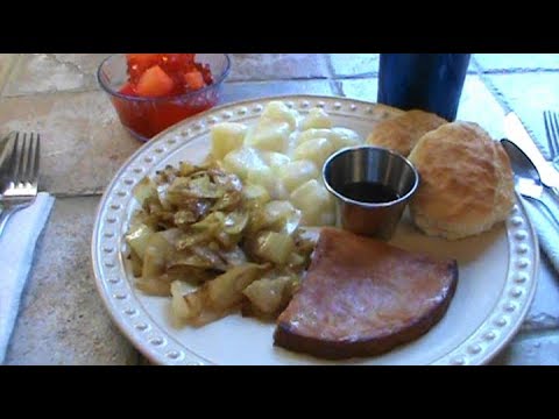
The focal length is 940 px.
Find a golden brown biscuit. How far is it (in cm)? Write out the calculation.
Location: (460, 182)
Endpoints: (458, 238), (462, 122)
Span in pixels = √((462 - 458)² + (238 - 122)²) = 116 px
Actual span ≈ 7.8 cm
Distance = focal length · actual span / span in pixels = 940 · 7.8 / 116 = 63.2 cm
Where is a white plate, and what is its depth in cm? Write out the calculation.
Location: (253, 340)
Endpoints: (92, 239), (532, 291)
Span in pixels = √((532 - 92)² + (291 - 239)²) = 443 px
Actual span ≈ 27.9 cm
Distance = focal length · actual span / span in pixels = 940 · 27.9 / 443 = 59.2 cm
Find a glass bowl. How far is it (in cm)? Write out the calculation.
Location: (163, 106)
Endpoints: (112, 101), (220, 90)
Span in pixels = √((220 - 112)² + (101 - 90)²) = 109 px
Actual span ≈ 8.7 cm
Distance = focal length · actual span / span in pixels = 940 · 8.7 / 109 = 75.0 cm
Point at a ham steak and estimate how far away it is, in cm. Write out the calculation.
Location: (365, 297)
Endpoints: (278, 322), (455, 271)
Span in pixels = √((455 - 278)² + (322 - 271)²) = 184 px
Actual span ≈ 11.3 cm
Distance = focal length · actual span / span in pixels = 940 · 11.3 / 184 = 57.7 cm
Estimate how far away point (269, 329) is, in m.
0.58
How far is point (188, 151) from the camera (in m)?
0.71
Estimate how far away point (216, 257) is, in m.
0.60
